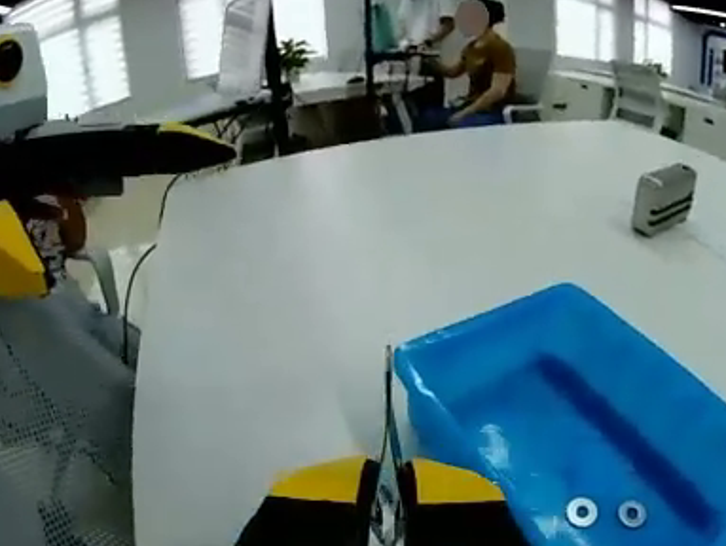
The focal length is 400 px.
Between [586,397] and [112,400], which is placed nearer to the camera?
[586,397]

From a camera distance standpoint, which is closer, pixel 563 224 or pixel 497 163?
pixel 563 224

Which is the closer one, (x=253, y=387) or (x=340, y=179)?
(x=253, y=387)

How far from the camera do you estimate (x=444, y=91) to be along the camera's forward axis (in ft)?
7.173

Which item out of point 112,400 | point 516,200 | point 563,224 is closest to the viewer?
point 112,400

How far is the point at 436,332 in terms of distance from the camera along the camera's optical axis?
0.191 meters

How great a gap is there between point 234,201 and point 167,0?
399.5 cm

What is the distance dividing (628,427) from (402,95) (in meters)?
2.139

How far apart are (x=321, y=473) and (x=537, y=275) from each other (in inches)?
10.97

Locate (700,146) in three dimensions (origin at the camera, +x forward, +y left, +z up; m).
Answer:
(1.666, -1.997, 0.747)

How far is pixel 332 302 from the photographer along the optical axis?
0.308 metres

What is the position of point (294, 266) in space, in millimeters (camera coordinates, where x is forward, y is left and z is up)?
(361, 62, 6)

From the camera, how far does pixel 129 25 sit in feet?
9.679

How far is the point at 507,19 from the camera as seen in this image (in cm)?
283.7

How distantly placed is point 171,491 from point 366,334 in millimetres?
163

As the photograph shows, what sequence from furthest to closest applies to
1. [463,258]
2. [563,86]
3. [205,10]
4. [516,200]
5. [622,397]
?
1. [205,10]
2. [563,86]
3. [516,200]
4. [463,258]
5. [622,397]

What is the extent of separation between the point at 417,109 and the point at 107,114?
3.274 metres

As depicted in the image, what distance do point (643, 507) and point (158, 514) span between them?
0.242m

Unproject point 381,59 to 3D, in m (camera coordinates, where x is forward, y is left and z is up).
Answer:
(1.671, -0.078, 0.988)

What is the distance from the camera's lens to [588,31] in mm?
3926

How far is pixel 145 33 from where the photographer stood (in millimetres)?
3052

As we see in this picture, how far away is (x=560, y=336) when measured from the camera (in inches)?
8.51

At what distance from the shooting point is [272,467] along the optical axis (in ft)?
0.618
